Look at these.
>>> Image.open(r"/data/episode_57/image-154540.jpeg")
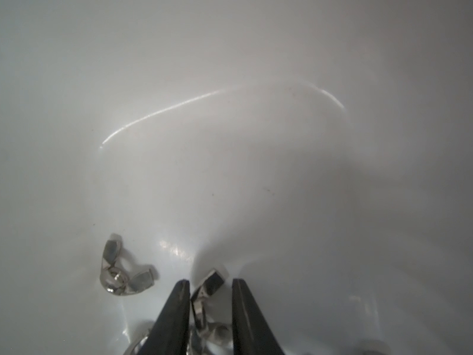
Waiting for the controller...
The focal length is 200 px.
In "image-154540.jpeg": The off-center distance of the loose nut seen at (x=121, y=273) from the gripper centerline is 5 centimetres left.
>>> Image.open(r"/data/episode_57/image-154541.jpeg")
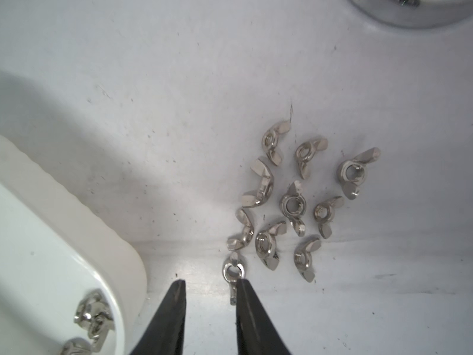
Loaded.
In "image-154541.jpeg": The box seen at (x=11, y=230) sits 21 centimetres from the gripper's fingertips.
